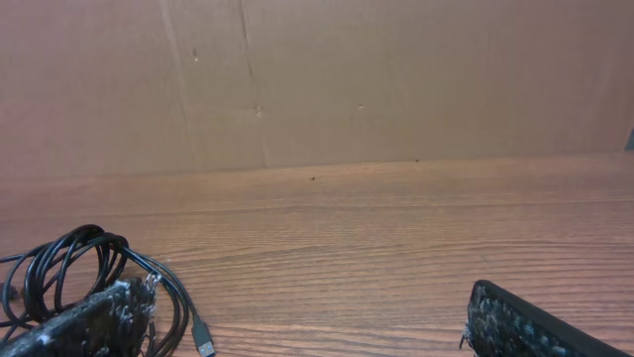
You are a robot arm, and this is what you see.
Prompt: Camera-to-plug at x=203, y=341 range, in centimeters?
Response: Estimated at 29.2 cm.

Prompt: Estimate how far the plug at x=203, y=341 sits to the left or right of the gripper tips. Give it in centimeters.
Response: For the plug at x=203, y=341: 10.2 cm left.

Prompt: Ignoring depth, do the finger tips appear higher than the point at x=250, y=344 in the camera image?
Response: Yes.

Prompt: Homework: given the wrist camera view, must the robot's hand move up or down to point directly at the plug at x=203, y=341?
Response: Down from the camera's view.

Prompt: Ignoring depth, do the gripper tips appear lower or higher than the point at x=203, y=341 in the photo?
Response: In the photo, the gripper tips appear higher than the point at x=203, y=341.

